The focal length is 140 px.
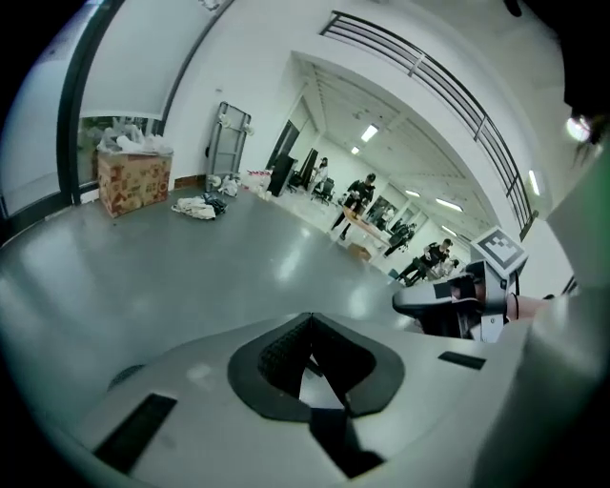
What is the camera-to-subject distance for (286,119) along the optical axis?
269.7cm

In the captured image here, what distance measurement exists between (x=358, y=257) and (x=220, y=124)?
2852mm

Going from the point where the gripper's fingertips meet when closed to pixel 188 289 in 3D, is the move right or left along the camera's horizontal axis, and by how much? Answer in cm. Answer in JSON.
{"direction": "left", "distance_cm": 72.7}

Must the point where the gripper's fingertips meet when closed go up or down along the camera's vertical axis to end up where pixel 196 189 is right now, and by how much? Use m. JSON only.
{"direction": "up", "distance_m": 0.752}

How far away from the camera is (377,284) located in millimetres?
2041

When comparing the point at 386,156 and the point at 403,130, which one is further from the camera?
the point at 386,156

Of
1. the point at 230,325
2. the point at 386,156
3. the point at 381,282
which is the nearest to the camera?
the point at 230,325

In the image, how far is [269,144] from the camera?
9.000ft

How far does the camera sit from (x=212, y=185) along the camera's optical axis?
1.577 metres

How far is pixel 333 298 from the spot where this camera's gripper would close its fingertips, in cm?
127.6

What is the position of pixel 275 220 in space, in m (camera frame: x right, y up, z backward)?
(-0.482, 0.341, -2.005)

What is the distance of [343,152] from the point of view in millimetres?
6139

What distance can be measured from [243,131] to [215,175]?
77.7cm

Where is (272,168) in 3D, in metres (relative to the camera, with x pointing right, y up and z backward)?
(-1.027, 2.081, -3.596)

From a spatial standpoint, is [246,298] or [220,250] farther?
[220,250]

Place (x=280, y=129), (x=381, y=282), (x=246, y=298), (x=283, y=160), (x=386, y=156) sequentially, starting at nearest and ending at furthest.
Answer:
(x=246, y=298), (x=381, y=282), (x=280, y=129), (x=283, y=160), (x=386, y=156)

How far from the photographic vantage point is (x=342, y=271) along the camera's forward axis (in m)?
1.821

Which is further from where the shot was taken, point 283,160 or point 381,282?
point 283,160

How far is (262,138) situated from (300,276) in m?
2.706

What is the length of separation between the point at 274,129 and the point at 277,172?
3.613 ft

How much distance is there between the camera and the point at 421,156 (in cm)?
283.9

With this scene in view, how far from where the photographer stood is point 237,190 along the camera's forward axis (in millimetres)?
2181

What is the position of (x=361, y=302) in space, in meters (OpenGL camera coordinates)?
(0.559, -0.629, -1.451)

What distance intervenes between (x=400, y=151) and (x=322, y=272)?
4.295 metres

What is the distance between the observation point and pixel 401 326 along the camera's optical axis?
141.4cm

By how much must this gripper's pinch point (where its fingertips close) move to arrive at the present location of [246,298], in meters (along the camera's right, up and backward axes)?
(-0.423, -0.303, -0.758)

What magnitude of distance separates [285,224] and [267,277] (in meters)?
1.118
